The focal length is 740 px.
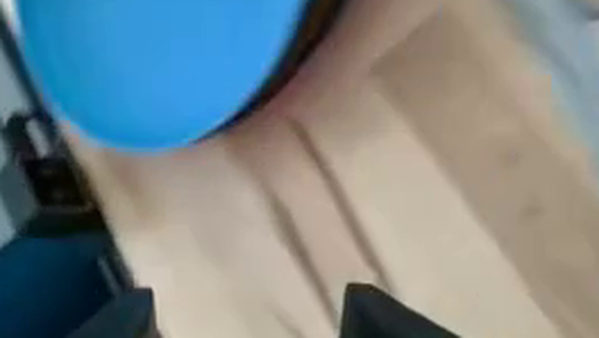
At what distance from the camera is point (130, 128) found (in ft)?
1.25

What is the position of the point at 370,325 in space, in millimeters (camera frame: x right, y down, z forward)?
(8, 19, 91)

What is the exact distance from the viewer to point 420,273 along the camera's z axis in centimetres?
34.7

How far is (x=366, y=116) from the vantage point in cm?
36.7

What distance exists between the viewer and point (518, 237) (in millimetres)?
328

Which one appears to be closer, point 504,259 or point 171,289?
point 504,259

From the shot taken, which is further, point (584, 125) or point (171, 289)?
point (171, 289)

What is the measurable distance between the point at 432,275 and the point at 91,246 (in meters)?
0.21

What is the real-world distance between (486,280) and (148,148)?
16.9 cm

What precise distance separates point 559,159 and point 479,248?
0.05 m

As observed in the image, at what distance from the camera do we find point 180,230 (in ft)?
1.36

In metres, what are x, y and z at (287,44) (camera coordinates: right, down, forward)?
(-0.006, -0.054, 0.323)

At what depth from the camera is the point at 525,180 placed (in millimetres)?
329

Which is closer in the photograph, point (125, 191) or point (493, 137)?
point (493, 137)

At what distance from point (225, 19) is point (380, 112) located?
3.41 inches

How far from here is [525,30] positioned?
333mm

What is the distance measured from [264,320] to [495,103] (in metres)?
0.16

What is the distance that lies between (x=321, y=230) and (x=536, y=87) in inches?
4.65

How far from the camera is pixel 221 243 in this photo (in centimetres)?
40.1

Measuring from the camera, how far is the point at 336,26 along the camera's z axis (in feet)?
1.24

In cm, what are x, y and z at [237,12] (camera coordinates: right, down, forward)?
(-3.1, -7.5, 35.4)
